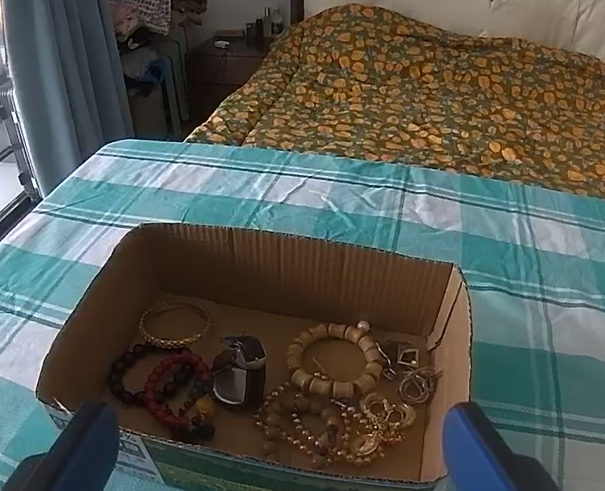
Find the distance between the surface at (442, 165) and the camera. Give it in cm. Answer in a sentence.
The surface at (442, 165) appears at a camera distance of 132.3 cm.
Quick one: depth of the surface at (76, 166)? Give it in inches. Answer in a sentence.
The surface at (76, 166) sits 69.0 in from the camera.
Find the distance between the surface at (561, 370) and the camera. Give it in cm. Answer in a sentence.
The range from the camera to the surface at (561, 370) is 41.3 cm.
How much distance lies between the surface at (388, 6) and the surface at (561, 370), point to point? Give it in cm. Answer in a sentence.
Measured point to point, the surface at (388, 6) and the surface at (561, 370) are 199.0 cm apart.
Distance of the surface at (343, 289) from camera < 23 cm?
Nope
